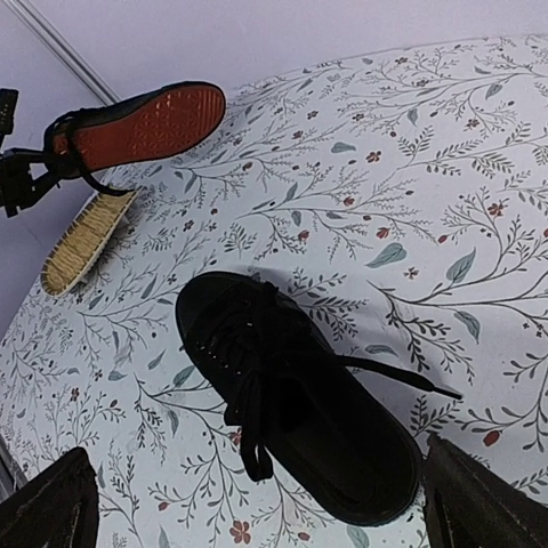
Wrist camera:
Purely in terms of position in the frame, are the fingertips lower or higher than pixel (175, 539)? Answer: higher
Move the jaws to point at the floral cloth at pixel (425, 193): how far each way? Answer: right 5.7 inches, up 0.7 inches
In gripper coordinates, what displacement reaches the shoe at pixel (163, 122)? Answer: left 4.4 inches, up 2.5 inches, forward 16.8 inches
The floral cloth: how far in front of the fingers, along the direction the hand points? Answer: 9.6 inches
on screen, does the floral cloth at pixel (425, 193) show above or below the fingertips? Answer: above
